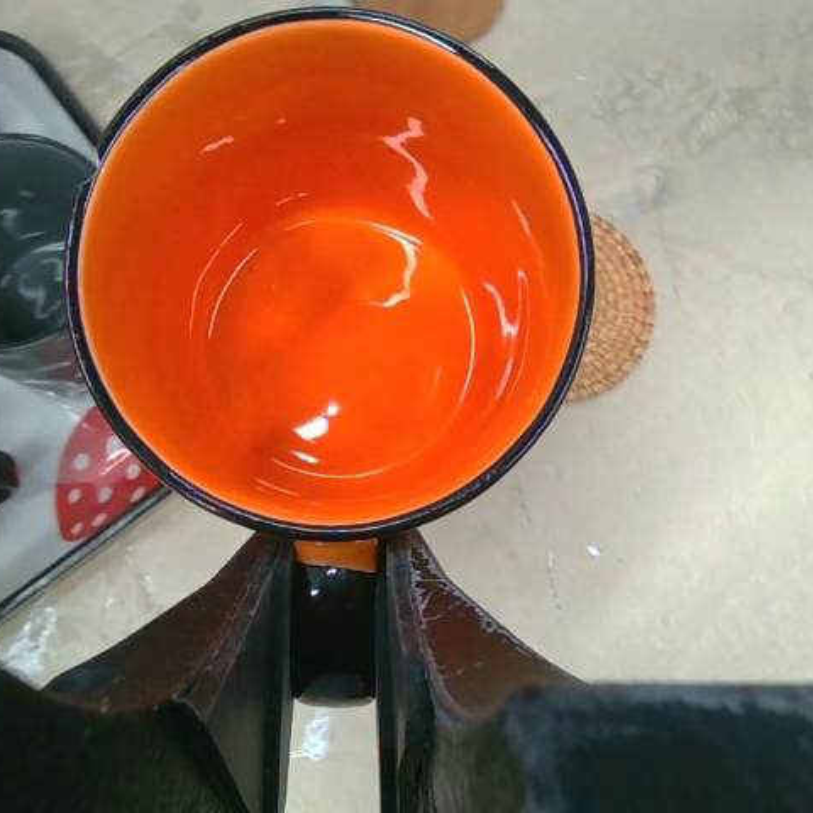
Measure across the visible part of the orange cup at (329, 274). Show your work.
True size ≈ 8.3 cm
Edges: (68, 274), (591, 274)
Apparent size = 591 - 68 = 523 px
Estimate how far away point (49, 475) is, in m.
0.34
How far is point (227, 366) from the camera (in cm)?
14.9
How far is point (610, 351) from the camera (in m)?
0.37
